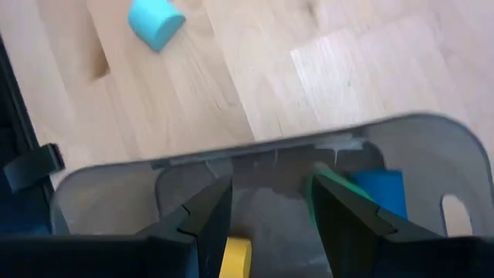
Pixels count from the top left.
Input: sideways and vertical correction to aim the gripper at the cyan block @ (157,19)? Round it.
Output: Left: 0.08 meters / up: 0.08 meters.
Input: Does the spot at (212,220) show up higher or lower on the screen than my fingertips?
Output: Lower.
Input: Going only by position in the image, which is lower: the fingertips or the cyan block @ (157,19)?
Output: The fingertips.
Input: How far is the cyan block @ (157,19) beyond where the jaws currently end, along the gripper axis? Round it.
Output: 0.11 meters.
